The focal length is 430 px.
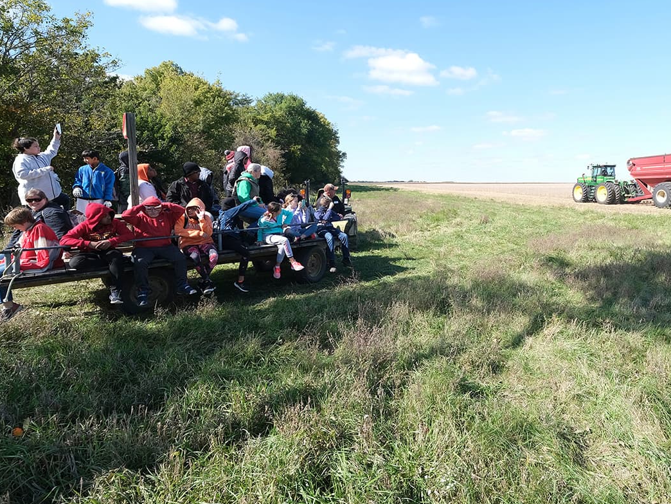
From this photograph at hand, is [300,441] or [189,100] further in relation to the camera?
[189,100]

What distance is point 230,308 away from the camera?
5.97 meters

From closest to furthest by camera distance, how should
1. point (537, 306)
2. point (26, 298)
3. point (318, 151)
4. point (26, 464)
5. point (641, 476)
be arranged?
point (641, 476), point (26, 464), point (537, 306), point (26, 298), point (318, 151)

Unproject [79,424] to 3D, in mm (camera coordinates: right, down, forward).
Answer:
(-1574, 1080, 3407)

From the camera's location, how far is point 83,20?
45.3 feet

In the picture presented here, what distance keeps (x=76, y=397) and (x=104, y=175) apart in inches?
168

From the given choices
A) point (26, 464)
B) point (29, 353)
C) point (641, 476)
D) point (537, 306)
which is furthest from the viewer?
point (537, 306)

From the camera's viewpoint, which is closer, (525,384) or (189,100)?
(525,384)

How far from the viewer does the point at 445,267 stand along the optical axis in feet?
27.1

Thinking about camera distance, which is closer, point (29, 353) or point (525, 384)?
point (525, 384)

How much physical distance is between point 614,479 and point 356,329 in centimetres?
282

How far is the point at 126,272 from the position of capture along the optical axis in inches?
226

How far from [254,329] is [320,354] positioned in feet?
3.89

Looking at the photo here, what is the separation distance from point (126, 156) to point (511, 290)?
6.36 m

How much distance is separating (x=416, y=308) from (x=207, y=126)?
3176 cm

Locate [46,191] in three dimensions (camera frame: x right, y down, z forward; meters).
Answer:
(-3.78, -0.91, 6.87)

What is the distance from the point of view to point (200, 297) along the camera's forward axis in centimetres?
648

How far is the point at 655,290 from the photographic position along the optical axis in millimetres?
5656

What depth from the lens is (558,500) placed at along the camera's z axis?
237 cm

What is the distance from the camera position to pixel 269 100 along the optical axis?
5062cm

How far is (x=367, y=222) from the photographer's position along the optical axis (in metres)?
15.5

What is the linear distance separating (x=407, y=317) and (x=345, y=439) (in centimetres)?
216

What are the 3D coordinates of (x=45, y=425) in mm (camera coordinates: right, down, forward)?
(-1827, 1103, 3529)
